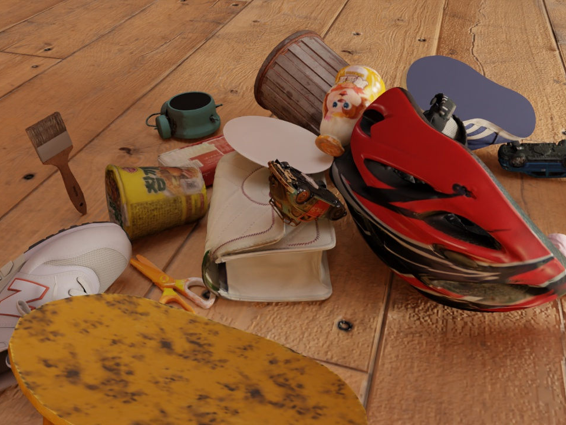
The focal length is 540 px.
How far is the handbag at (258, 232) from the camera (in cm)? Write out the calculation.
Edges: (238, 153), (239, 301)
True span ≈ 17.1 cm
Apparent span = √((239 - 238)² + (301 - 153)²) = 148 px
Distance from the camera = focal length × true span / apparent span = 540 × 17.1 / 148 = 62.4 cm
